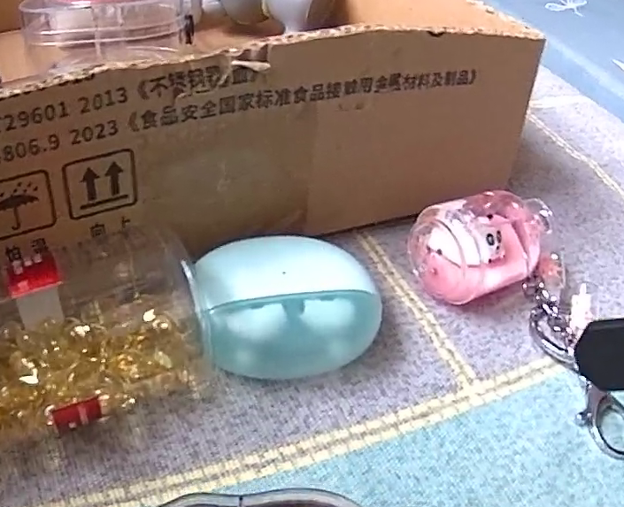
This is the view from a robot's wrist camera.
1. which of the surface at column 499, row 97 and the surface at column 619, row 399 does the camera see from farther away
surface at column 499, row 97
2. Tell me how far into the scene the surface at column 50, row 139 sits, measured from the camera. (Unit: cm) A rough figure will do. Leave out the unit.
16
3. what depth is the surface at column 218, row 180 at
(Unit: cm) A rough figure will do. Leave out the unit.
19
